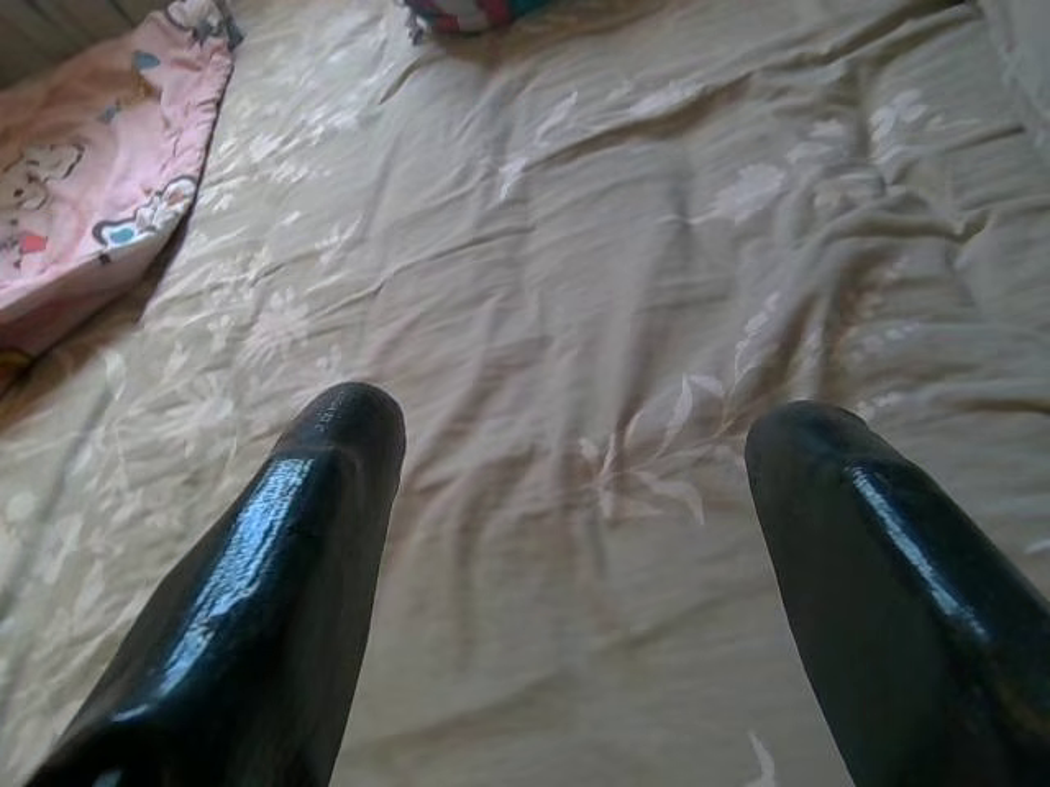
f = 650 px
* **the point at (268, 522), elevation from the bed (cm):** 32.1
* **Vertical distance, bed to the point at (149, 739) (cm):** 32.4
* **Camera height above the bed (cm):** 36.9
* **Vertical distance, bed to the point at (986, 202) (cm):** 0.0
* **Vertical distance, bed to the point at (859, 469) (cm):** 29.5
